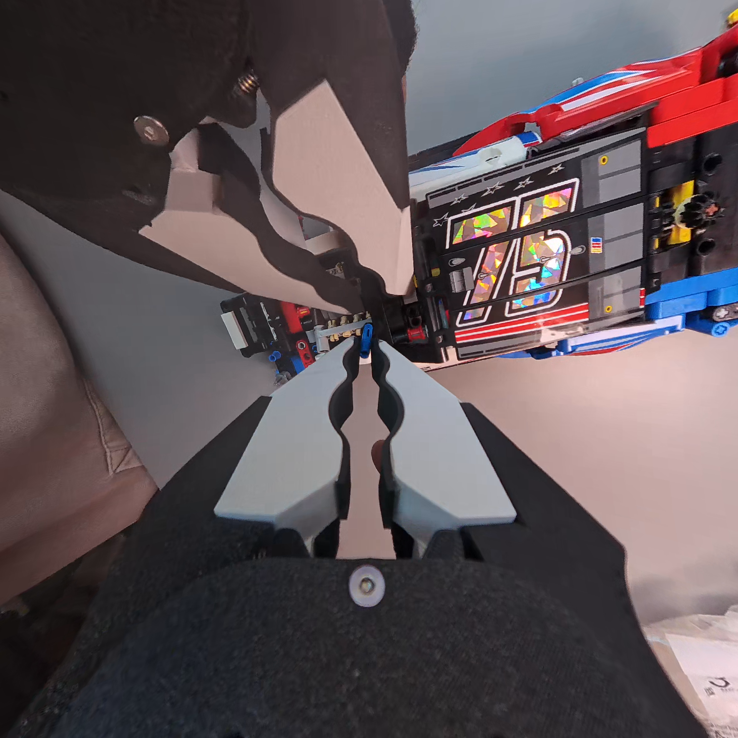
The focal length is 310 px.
Looking at this photo, what's the depth of the spot at (522, 239)?
a) 3 cm b) 23 cm c) 6 cm d) 12 cm
d

Looking from the camera, how much further away is the spot at (115, 400) than the spot at (473, 139)?
a) 26 cm b) 12 cm c) 57 cm
b

From the camera's viewpoint, is the spot at (730, 583) closer in than the spot at (717, 298)?
a) No b) Yes
a

What's the distance to the spot at (91, 458) from the camera position?
a) 26 cm b) 50 cm c) 13 cm d) 7 cm
a

The spot at (724, 510) is less than 10 cm from camera, true?
a) Yes b) No
b

